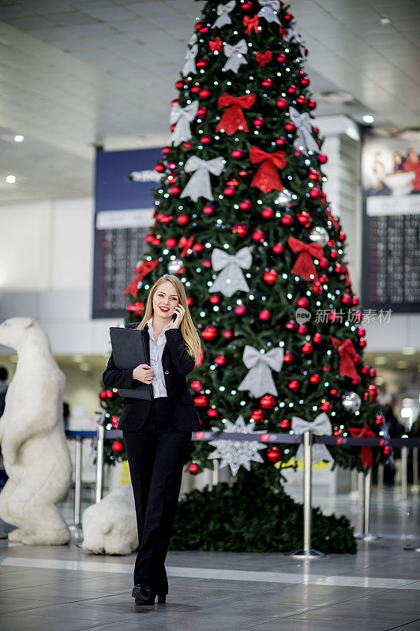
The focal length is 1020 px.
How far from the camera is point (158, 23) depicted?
36.8 feet

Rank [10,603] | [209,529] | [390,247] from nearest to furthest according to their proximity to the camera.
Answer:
[10,603] < [209,529] < [390,247]

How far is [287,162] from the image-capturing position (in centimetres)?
775

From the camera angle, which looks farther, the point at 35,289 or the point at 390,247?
the point at 35,289

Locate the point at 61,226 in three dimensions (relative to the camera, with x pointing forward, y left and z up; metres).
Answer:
(19.81, 2.88, 1.73)

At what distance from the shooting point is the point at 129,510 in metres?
7.10

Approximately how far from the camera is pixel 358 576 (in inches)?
236

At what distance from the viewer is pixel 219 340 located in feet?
24.7

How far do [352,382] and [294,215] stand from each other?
4.40 ft

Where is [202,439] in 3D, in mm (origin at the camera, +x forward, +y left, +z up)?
(7352, 54, -899)

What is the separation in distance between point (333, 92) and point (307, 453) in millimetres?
7493

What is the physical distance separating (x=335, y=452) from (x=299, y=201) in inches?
75.5

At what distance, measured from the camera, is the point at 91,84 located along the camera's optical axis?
13422 mm

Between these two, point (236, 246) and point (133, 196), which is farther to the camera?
point (133, 196)

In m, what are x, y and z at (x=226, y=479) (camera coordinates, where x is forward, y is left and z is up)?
(11.97, -0.19, -1.94)

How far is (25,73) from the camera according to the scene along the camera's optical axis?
13.0m

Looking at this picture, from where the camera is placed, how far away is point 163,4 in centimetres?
1066

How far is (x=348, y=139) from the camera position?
14.9 meters

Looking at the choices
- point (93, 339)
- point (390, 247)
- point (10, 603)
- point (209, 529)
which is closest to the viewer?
point (10, 603)

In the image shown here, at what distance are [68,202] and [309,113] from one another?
39.9 feet

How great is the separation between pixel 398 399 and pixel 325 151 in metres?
9.15

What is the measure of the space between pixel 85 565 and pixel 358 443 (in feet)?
7.41

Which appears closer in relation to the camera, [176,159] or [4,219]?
[176,159]
